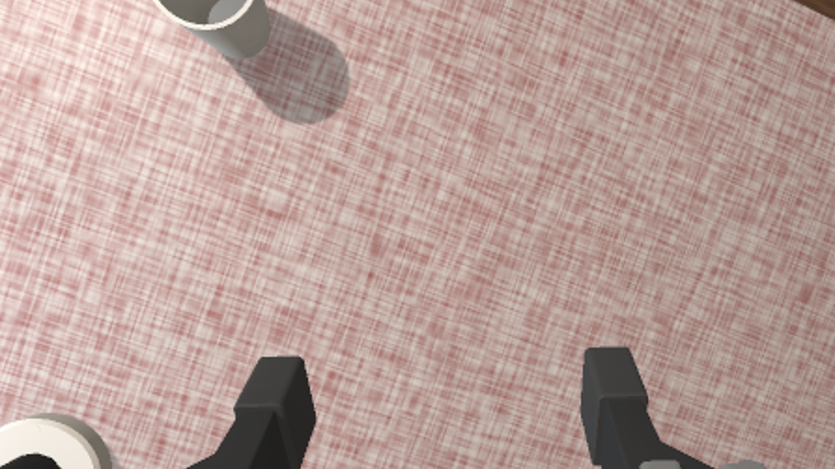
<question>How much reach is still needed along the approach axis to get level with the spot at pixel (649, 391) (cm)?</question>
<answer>29.1 centimeters more.</answer>
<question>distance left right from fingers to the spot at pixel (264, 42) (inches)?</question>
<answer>5.9 inches to the left, more or less.</answer>
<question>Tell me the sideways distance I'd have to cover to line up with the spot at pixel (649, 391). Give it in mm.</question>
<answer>Just about 156 millimeters to the right.</answer>
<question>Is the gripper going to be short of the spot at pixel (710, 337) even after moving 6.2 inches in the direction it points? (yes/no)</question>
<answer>yes</answer>
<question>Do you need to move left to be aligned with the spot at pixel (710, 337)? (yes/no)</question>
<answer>no</answer>
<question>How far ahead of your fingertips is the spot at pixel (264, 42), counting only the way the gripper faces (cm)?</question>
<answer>37.3 centimeters more.</answer>
